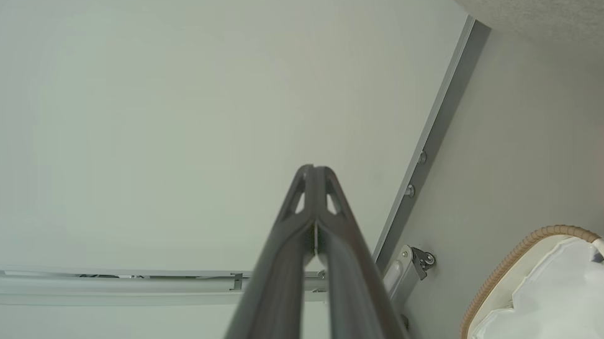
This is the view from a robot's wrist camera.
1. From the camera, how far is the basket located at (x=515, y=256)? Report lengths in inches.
Approximately 15.0 in.
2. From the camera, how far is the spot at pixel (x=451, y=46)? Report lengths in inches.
Approximately 23.9 in.
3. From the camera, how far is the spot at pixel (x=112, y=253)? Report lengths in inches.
Approximately 31.9 in.
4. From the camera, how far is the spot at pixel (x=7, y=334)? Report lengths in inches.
Approximately 25.5 in.
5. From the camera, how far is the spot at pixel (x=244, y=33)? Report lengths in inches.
Approximately 21.8 in.
